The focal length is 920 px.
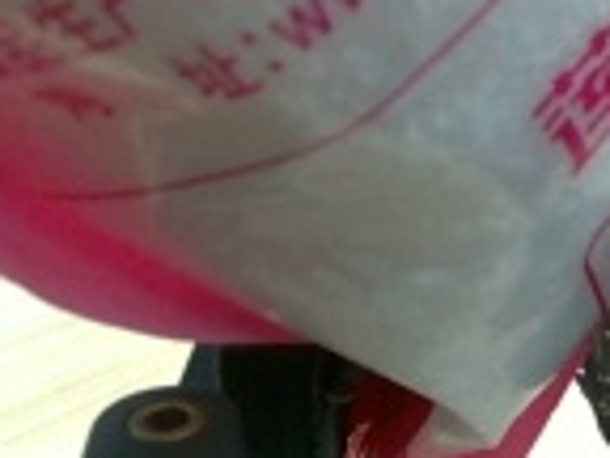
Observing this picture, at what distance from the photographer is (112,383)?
0.193m

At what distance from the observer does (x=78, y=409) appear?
0.187 meters

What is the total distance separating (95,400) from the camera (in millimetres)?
189

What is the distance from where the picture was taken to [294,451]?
0.258 feet
